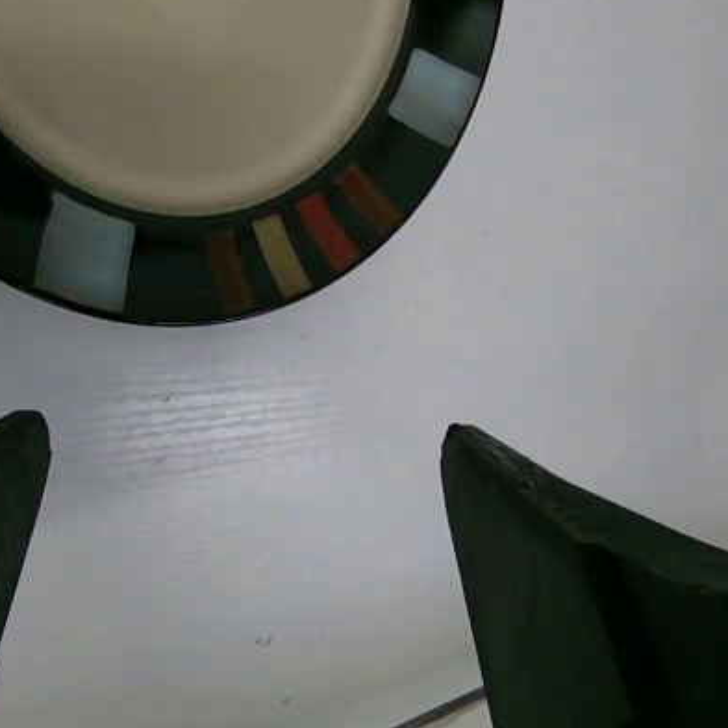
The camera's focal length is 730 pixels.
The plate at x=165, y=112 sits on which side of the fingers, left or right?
left
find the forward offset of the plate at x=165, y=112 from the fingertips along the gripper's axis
11.5cm
